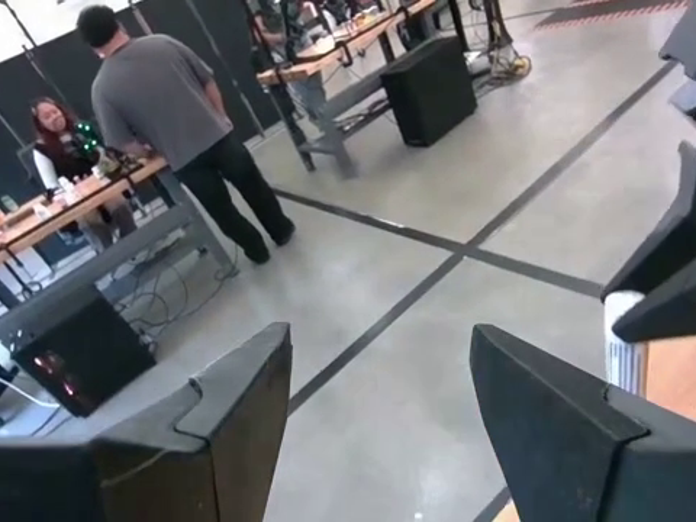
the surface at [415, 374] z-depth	175.1 cm
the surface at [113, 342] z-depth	249.0 cm
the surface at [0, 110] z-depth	370.7 cm
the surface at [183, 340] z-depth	263.2 cm
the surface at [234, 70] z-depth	456.4 cm
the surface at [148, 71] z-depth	233.5 cm
